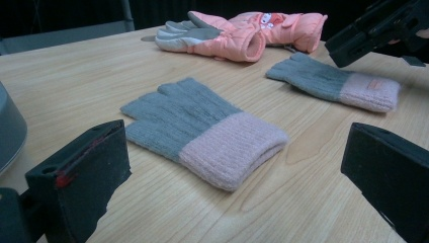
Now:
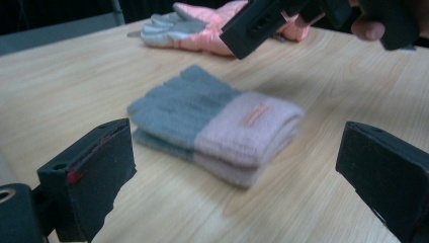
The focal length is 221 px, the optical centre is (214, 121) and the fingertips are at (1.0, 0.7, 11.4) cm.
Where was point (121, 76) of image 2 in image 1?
[136, 76]
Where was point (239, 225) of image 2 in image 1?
[246, 229]
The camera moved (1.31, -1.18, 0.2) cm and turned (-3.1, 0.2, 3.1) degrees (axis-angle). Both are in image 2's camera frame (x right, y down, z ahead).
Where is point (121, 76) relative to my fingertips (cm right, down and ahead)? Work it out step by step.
In image 1: (136, 76)
Lens distortion: small, but there's too little parallax to triangulate reliably
Estimated depth ≈ 30.6 cm
Right of the camera = (x - centre x) · depth / focal length = (121 - 214) · 30.6 / 221 = -12.9 cm
Down from the camera = (y - centre y) · depth / focal length = (76 - 121) · 30.6 / 221 = -6.2 cm
Offset = (right, down, depth) - fingertips = (-12.9, -6.2, 30.6) - (1.0, 0.7, 11.4) = (-13.9, -6.9, 19.2) cm
Between the fingers? no
